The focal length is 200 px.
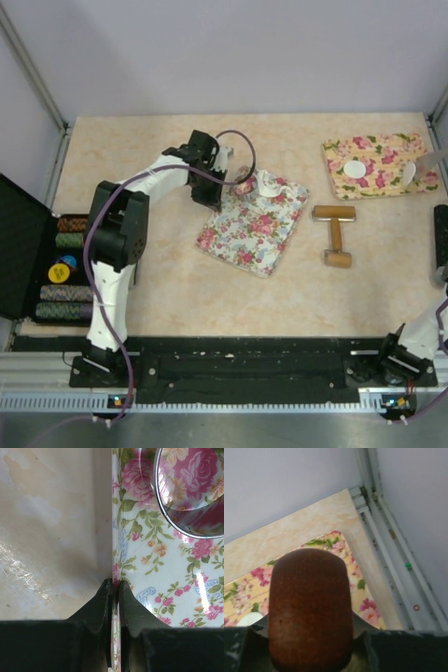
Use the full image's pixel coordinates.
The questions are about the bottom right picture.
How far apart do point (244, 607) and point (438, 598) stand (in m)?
0.34

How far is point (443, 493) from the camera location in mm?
188

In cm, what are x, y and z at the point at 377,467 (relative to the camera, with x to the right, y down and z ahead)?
(7.6, -16.9, 37.5)

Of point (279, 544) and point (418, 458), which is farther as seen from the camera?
point (279, 544)

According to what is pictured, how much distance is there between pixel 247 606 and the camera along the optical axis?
37.6 centimetres

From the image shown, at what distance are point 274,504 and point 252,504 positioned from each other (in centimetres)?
4.6

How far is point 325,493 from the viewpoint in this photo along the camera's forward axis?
0.44m

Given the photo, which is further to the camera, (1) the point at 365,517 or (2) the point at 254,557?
(2) the point at 254,557

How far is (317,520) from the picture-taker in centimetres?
41.8

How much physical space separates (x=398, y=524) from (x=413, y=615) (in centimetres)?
16.7

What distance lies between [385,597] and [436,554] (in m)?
0.10

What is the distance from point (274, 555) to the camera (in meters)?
0.41

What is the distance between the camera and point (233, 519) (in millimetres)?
426

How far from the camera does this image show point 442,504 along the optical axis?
7.79 inches

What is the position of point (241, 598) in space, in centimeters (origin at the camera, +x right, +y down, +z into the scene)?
(-18.8, 7.6, 38.8)

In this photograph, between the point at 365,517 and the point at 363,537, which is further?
the point at 365,517

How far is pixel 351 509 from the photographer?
403mm
